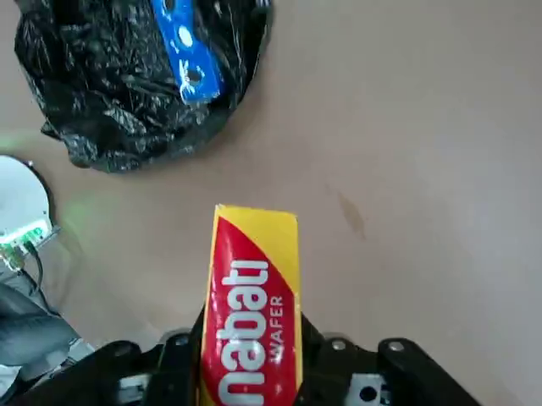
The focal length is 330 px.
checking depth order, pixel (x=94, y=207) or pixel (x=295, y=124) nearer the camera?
pixel (x=295, y=124)
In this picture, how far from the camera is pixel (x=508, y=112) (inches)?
15.8
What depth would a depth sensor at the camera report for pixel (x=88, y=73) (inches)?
19.5
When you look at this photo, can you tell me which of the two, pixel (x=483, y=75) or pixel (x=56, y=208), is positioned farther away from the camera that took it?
pixel (x=56, y=208)
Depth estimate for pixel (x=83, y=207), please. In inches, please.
24.2
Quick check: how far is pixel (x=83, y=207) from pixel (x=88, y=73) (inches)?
9.8
